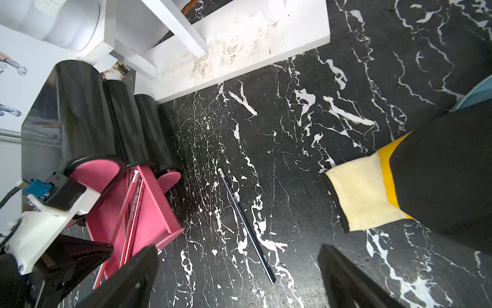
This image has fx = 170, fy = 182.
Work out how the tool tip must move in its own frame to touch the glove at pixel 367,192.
15.4 cm right, 4.1 cm down, 10.7 cm forward

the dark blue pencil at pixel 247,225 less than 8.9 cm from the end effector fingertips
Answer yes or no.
no

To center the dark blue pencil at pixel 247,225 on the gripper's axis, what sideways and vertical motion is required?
1.2 cm right, 13.5 cm down

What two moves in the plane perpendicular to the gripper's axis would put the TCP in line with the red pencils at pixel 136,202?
18.7 cm left, 12.3 cm down

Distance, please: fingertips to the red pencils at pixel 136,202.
28.8 cm

